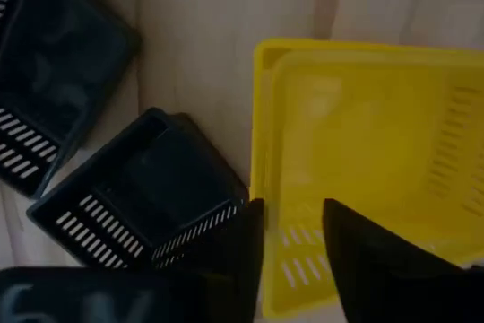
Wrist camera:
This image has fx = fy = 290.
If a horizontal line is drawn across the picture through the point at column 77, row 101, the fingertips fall below it.
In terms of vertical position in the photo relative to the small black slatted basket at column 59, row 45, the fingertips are further down.
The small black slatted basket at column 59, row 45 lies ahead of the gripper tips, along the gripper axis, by 139 millimeters.
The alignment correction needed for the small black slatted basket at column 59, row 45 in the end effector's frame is 173 millimeters to the left and 66 millimeters up.
